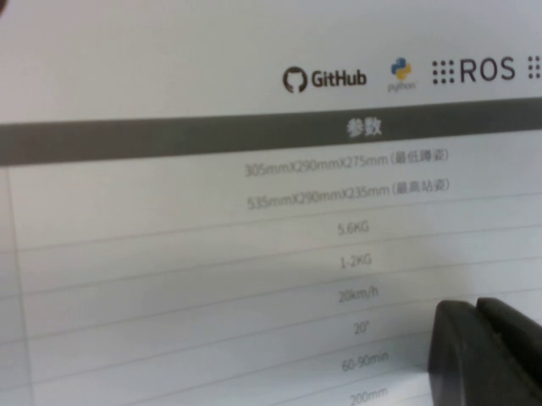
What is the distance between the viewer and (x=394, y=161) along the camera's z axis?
0.120 metres

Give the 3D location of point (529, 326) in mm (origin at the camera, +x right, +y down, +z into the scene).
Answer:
(49, 22, 97)

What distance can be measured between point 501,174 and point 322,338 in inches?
2.46

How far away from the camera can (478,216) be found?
128mm

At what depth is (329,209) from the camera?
0.115m

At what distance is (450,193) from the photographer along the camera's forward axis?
125 millimetres

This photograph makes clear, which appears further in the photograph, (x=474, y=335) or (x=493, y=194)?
(x=493, y=194)

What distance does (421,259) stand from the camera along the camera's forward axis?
123mm

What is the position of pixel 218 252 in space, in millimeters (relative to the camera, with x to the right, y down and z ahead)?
(-12, 10, 125)

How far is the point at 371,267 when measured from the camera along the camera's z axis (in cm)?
11.8

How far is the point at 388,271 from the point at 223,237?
0.040 meters

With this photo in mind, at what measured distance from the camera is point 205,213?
123 millimetres

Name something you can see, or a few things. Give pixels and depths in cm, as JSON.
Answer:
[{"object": "printed specification table", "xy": [255, 220], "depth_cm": 12.3}]

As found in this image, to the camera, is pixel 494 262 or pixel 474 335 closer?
pixel 474 335

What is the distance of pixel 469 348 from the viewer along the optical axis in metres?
0.089
